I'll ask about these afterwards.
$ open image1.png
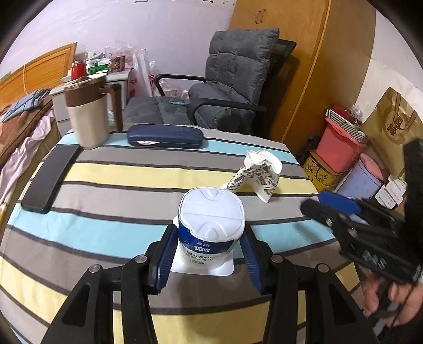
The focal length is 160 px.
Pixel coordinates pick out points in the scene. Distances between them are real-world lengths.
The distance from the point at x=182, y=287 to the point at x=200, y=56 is 1204 millimetres.
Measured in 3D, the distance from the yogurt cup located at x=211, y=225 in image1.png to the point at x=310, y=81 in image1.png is 654 millimetres.
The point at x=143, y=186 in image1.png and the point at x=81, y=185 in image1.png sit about 102 millimetres from each other.
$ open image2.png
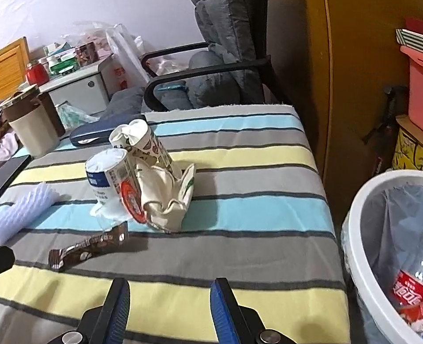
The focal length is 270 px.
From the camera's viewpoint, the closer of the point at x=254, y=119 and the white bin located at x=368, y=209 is the white bin located at x=368, y=209.
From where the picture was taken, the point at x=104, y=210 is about 279 millimetres away.
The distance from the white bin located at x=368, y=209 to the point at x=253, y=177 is 135 millimetres.
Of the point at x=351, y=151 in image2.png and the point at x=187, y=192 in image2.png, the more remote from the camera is the point at x=351, y=151 in image2.png.
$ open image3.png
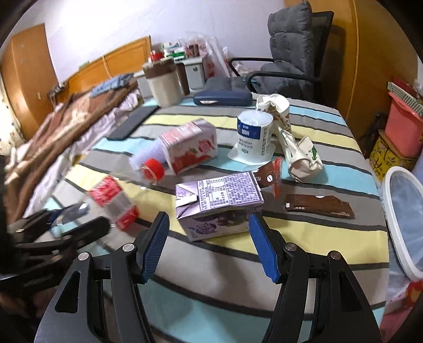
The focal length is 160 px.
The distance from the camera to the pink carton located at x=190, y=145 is 204 millimetres.
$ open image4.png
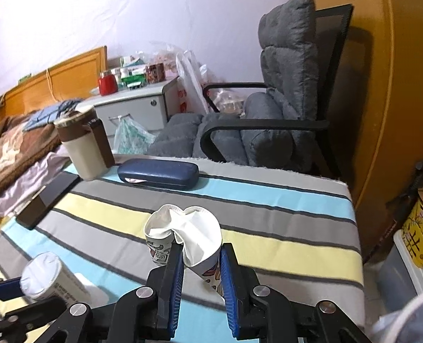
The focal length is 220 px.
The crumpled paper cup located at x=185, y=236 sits 123 millimetres from the camera.
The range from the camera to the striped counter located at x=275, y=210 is 293 millimetres.
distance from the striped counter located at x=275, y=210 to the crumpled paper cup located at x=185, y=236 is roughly 200 millimetres
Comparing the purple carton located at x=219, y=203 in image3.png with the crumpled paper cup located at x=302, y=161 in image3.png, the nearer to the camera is the purple carton.
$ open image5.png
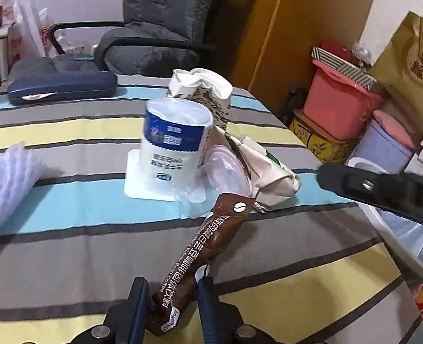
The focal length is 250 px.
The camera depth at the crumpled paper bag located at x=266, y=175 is 170 millimetres.
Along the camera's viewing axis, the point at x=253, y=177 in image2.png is 301 millimetres out.
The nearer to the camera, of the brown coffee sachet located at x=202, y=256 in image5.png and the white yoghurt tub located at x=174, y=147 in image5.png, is the brown coffee sachet.
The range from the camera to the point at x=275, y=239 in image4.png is 249 millimetres.
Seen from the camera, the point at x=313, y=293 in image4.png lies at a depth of 182 millimetres.
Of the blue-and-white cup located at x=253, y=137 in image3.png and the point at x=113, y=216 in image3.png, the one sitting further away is the blue-and-white cup located at x=253, y=137 in image3.png.
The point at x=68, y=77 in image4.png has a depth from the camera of 1061 millimetres.
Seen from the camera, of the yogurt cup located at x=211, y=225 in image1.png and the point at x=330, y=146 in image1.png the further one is the point at x=330, y=146 in image1.png.
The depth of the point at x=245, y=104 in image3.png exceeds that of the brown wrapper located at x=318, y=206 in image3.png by 202 millimetres.
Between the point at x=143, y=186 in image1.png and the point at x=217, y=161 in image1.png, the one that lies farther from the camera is the point at x=217, y=161 in image1.png.
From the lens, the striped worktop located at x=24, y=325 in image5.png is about 78 millimetres away.
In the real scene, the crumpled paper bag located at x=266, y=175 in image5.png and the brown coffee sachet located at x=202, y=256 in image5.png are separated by 77 millimetres, point to point.
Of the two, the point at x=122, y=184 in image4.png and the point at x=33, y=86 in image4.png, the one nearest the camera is the point at x=122, y=184 in image4.png.
